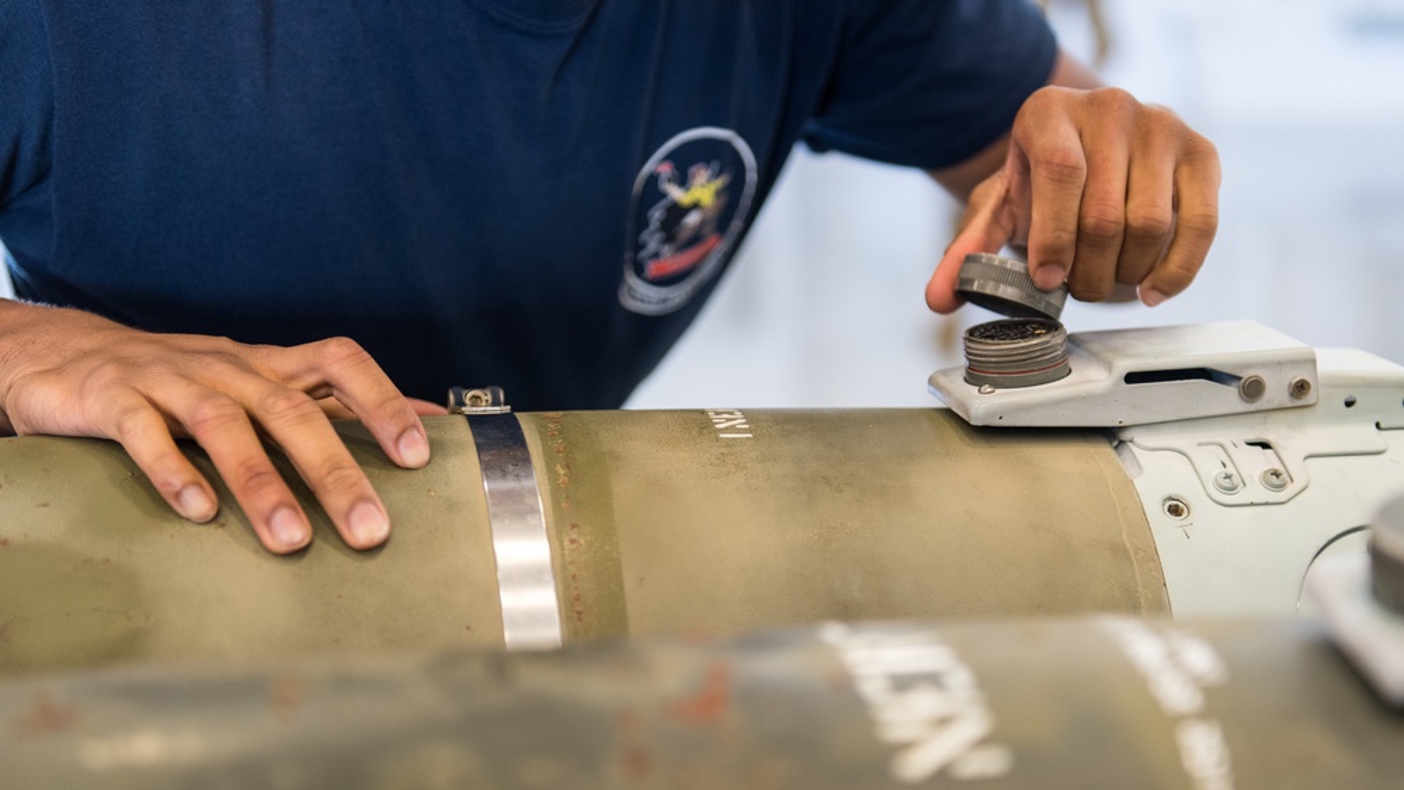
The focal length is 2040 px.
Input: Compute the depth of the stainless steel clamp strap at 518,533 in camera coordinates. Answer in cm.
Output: 72.1 cm.
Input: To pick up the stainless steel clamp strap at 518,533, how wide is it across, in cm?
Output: 1.8 cm.
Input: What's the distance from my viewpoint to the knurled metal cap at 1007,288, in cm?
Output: 80.6 cm.
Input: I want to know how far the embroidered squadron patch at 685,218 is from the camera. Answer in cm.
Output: 97.8 cm.
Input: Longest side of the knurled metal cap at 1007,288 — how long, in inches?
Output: 1.7 in.
